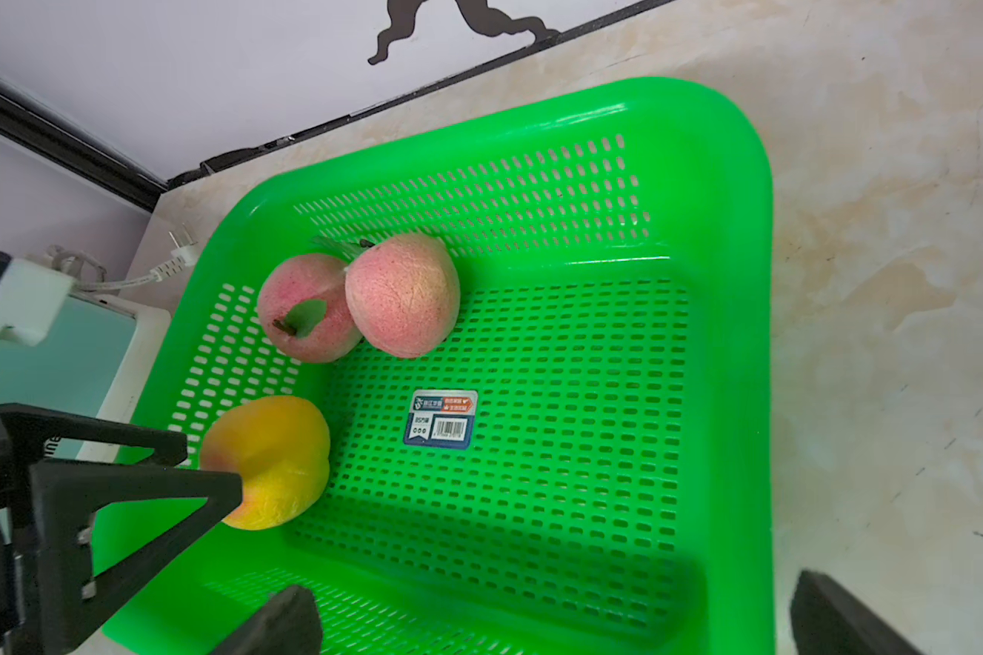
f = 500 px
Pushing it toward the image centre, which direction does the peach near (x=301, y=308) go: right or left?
right
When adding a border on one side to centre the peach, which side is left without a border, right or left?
right
